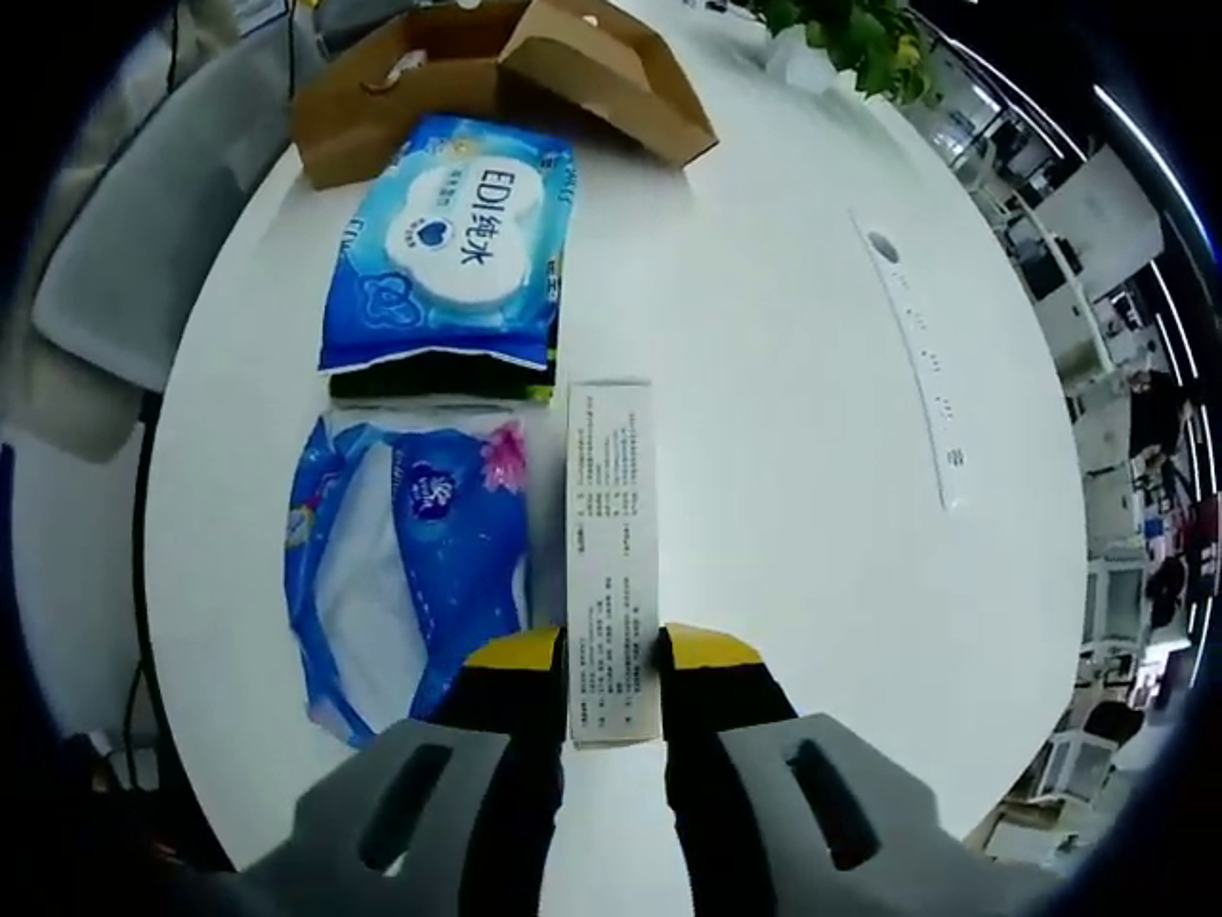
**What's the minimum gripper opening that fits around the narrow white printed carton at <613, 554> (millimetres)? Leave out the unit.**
27

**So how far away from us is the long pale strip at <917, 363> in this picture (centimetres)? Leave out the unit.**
25.5

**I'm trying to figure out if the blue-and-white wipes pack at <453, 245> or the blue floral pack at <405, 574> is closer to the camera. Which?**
blue floral pack

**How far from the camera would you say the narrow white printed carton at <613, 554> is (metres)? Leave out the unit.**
0.119

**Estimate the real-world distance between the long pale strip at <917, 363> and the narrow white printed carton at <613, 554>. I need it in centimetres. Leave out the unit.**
30.1

